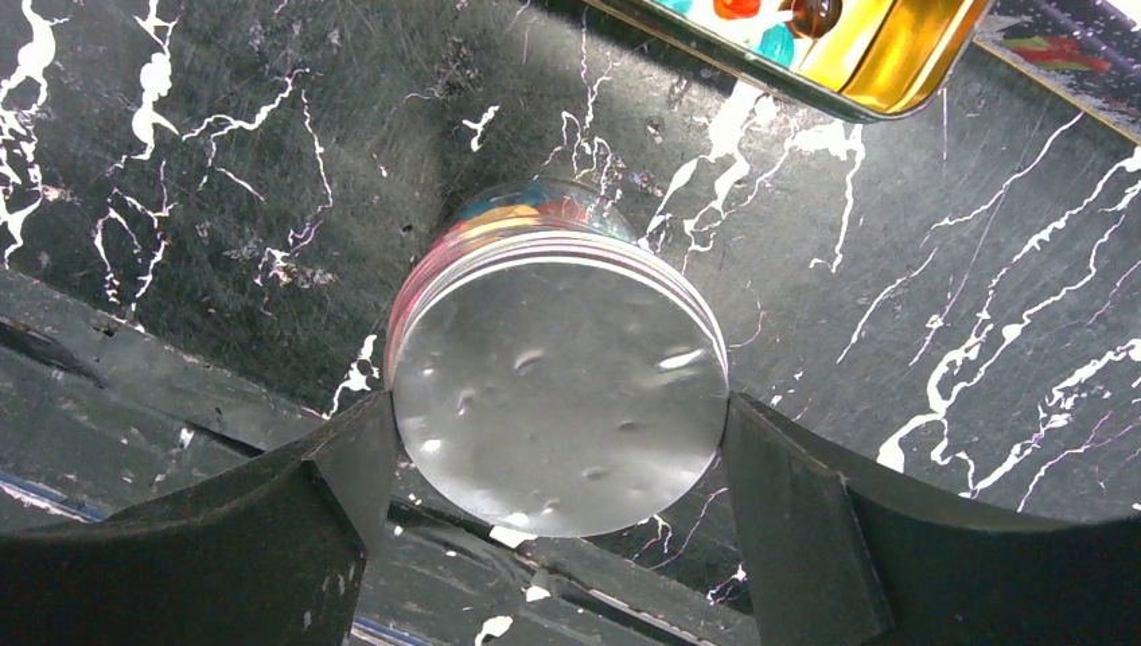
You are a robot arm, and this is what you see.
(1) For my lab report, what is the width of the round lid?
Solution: About 8.1 centimetres.
